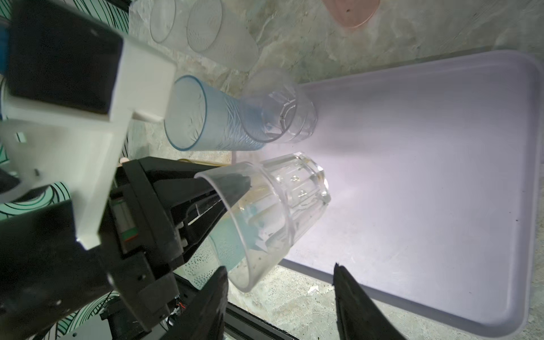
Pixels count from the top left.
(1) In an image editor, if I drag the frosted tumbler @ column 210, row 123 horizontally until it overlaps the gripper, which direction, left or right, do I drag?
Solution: Right
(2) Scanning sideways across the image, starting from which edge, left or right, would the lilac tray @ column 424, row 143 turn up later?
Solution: Left
